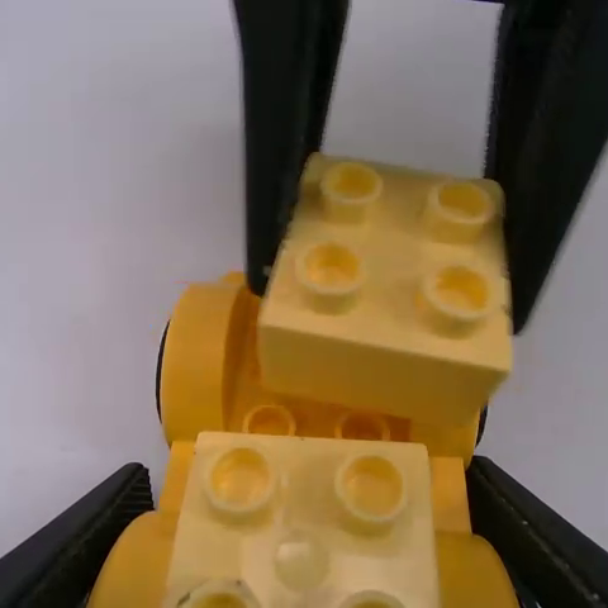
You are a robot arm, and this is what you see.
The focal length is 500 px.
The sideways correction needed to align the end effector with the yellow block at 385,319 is 0.4 in right.
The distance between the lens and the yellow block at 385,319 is 2.6 in.
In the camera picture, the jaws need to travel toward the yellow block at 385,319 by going up.
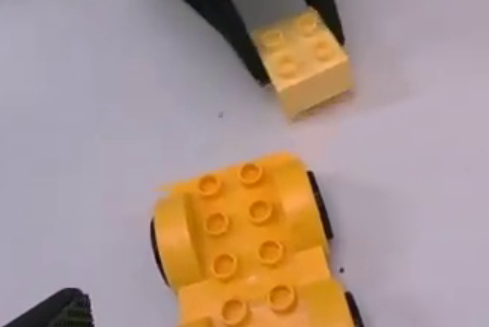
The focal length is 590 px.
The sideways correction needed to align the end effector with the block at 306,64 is 0.3 in left.
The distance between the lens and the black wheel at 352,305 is 7.4 in.
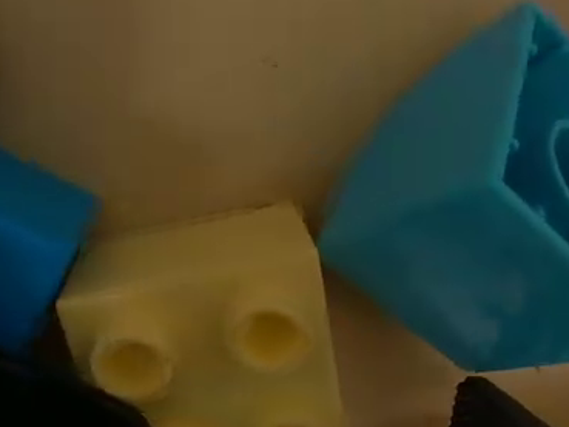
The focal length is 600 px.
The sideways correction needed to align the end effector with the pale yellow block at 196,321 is 0.3 in left.
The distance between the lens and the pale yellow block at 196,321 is 2.8 in.
